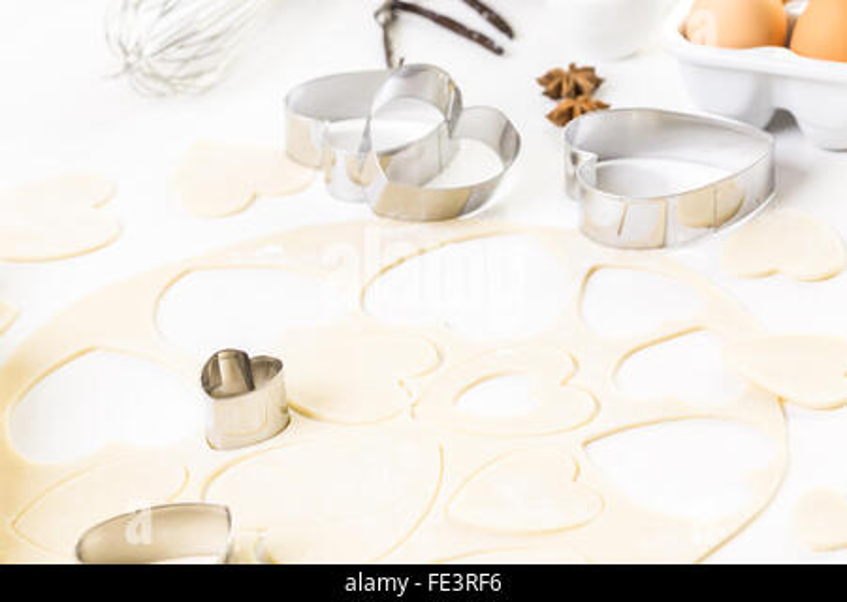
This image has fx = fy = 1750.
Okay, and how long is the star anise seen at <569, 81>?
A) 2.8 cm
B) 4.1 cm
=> A)
